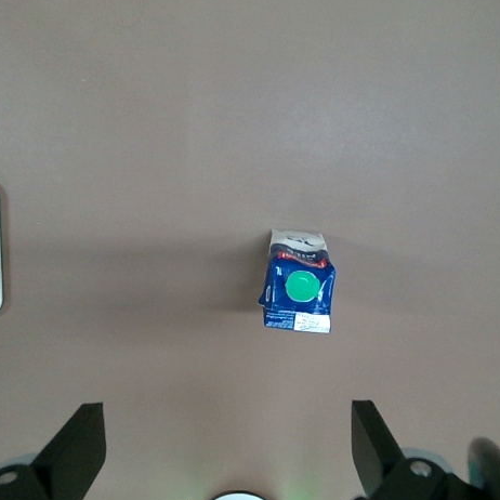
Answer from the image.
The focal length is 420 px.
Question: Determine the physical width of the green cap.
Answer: 35 mm

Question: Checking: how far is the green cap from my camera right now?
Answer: 440 mm

